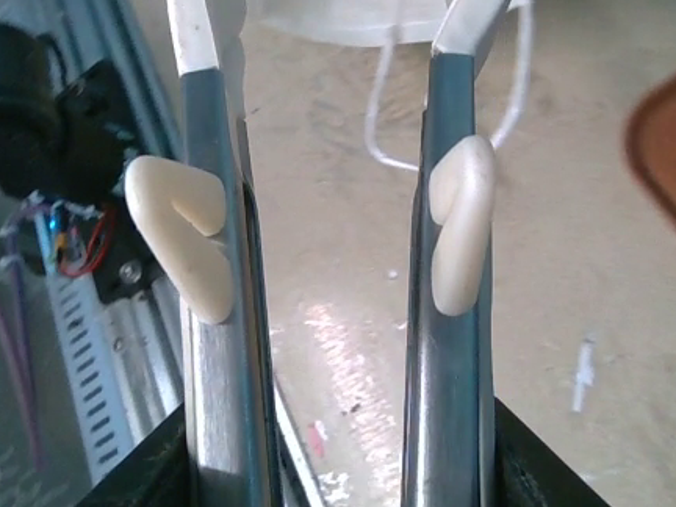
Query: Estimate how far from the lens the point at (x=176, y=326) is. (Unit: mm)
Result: About 406mm.
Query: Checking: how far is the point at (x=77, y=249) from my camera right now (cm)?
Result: About 45.0cm.
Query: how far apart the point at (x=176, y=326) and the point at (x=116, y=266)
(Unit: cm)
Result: About 6.7cm.
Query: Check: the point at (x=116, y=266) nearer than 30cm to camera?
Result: No.
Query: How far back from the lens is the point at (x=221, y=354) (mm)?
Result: About 78mm.
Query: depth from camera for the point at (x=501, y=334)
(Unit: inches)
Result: About 12.4in.
